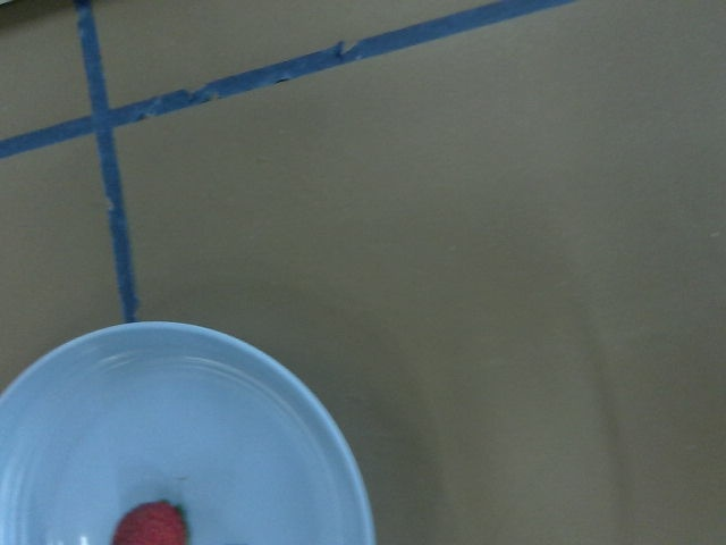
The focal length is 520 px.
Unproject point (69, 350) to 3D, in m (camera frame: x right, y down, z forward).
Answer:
(-0.137, 0.037, 0.243)

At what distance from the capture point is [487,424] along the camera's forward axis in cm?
24.1

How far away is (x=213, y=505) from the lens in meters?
0.251

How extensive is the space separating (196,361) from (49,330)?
0.088 metres

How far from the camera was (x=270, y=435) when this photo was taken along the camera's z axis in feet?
0.811

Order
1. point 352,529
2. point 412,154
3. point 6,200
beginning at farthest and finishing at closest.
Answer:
point 6,200 → point 412,154 → point 352,529

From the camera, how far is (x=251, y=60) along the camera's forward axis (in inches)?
10.51

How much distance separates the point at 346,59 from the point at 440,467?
201 mm

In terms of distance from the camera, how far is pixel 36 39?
0.933ft

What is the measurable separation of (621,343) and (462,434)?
0.270ft

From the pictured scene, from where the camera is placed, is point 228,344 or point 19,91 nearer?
point 228,344

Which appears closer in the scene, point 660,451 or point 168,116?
point 660,451

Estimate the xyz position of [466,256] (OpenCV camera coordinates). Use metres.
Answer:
(0.048, -0.007, 0.247)

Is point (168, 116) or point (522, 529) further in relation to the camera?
point (168, 116)

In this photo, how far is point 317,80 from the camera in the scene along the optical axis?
0.262 m

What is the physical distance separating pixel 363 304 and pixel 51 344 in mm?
165

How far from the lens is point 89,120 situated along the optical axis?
0.277 metres

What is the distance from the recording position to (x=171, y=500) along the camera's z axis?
0.833 ft

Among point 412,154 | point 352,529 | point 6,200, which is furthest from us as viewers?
point 6,200

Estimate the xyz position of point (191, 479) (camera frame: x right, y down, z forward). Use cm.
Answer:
(-8.4, 10.1, 25.3)

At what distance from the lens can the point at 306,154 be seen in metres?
0.260

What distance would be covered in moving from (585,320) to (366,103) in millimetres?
145

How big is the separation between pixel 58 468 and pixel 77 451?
0.013 meters
